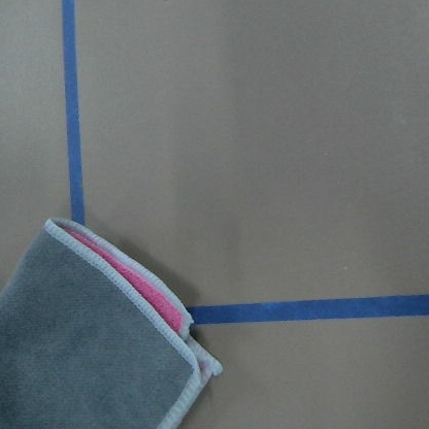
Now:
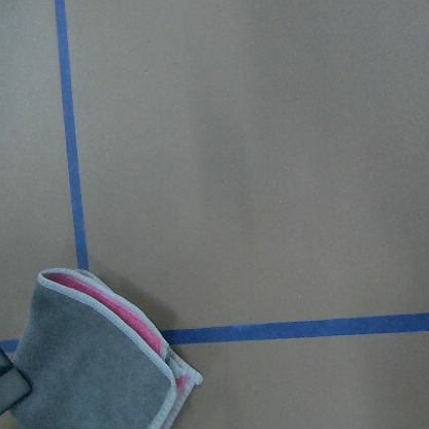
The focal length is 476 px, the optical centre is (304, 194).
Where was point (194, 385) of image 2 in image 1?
[211, 375]
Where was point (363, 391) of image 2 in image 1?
[423, 384]
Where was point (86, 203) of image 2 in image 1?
[86, 155]
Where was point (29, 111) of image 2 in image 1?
[22, 48]
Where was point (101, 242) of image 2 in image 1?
[102, 201]
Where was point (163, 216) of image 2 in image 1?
[179, 170]
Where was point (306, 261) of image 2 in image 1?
[356, 226]
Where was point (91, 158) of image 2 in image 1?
[94, 102]
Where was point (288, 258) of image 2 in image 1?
[333, 222]
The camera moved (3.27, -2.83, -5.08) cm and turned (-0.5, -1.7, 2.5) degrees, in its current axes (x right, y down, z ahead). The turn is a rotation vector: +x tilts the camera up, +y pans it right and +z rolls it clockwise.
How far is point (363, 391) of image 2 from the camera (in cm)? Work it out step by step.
In image 1: (423, 384)
Lens distortion: small
Corrected for the turn = (423, 384) rotated by (0.5, 1.7, -2.5) degrees = (446, 375)
Disparity in x = 446 - 363 = 83 px
Pixels from centre = 446 - 304 = 142 px
Depth = (focal length × move right - pixels from centre × move ahead) / disparity = (476 × 3.27 - 142 × (-5.08)) / 83 = (1556.52 - (-721.36)) / 83 = 2277.88 / 83 = 27.4 cm
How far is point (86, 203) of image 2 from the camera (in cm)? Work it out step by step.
In image 1: (86, 155)
Lens distortion: small
Corrected for the turn = (86, 155) rotated by (0.5, 1.7, -2.5) degrees = (101, 160)
Disparity in y = 160 - 203 = -43 px
Pixels from centre = 160 - 194 = -34 px
Depth = (focal length × move down - pixels from centre × move ahead) / disparity = (476 × (-2.83) - (-34) × (-5.08)) / (-43) = (-1347.08 - 172.72) / (-43) = -1519.8 / (-43) = 35.3 cm
